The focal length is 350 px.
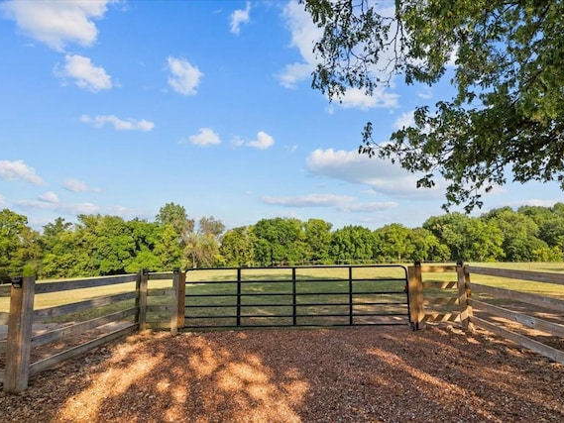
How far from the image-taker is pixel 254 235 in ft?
205

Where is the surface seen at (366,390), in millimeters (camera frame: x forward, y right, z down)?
(3998, 963, 2046)

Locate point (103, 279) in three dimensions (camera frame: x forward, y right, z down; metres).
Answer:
(6.15, -3.03, 1.16)

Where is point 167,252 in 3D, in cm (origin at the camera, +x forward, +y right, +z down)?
(5214, -1663, 591)

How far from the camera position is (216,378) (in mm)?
4506

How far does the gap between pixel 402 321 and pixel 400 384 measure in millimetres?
3895

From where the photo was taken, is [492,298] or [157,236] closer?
[492,298]

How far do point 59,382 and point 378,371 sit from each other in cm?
402

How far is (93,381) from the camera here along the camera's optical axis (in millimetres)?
4523

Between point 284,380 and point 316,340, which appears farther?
point 316,340

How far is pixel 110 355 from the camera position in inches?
223

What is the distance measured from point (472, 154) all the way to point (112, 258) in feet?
167

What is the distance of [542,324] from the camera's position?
472cm

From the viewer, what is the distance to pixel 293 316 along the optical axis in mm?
7382

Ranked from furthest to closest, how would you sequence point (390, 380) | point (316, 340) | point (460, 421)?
point (316, 340) → point (390, 380) → point (460, 421)

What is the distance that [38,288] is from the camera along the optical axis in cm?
478

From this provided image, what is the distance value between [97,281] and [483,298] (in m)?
11.6

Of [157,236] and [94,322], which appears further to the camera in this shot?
[157,236]

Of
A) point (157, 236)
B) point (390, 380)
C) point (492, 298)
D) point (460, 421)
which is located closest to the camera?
point (460, 421)

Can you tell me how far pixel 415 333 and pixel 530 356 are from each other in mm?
1932

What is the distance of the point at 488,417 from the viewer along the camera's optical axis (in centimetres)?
331

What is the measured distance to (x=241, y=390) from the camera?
13.5 ft

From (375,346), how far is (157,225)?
5255 cm
